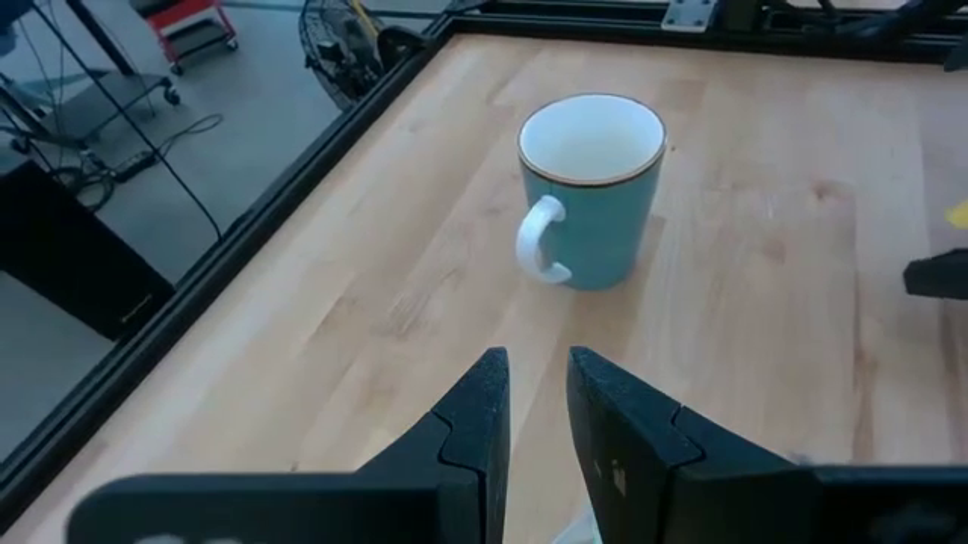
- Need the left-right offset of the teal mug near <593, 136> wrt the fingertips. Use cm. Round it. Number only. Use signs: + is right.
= 6
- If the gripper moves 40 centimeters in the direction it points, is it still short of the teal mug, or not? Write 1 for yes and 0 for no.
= 0
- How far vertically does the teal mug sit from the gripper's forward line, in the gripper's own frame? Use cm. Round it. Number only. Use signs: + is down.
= -3
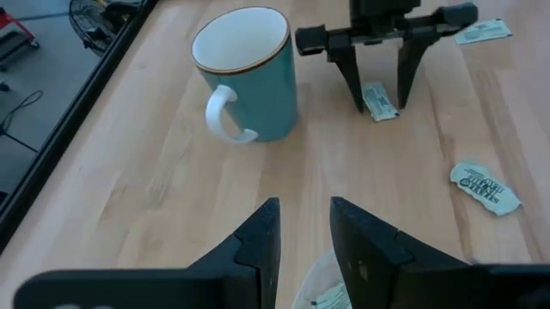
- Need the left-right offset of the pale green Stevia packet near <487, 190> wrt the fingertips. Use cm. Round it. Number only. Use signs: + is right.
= 18
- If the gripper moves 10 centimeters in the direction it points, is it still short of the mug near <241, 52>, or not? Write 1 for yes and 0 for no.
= 1
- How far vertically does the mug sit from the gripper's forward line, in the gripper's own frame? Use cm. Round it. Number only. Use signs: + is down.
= -6
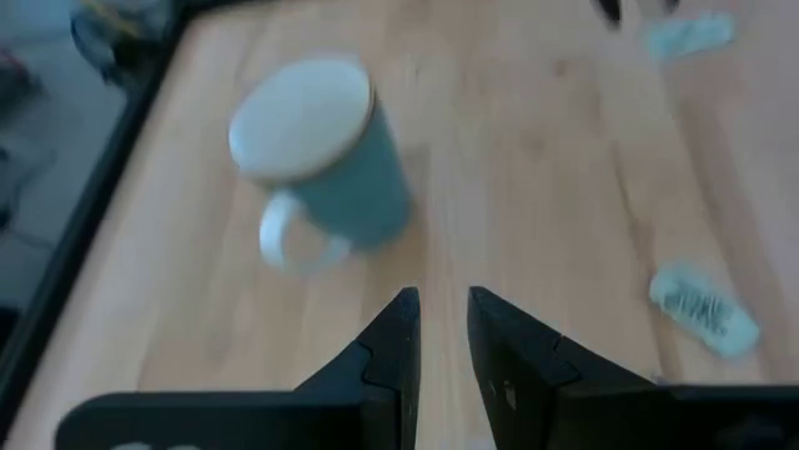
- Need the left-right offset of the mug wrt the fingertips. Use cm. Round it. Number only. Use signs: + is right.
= -6
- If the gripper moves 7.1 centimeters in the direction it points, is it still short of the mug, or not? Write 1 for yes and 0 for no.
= 1
